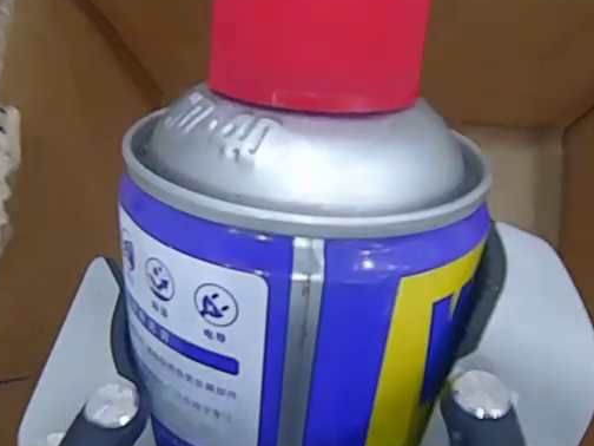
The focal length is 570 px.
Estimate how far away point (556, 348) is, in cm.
8.7
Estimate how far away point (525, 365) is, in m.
0.087
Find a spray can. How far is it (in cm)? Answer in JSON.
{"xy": [294, 373], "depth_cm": 8.5}
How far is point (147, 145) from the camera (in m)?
0.095
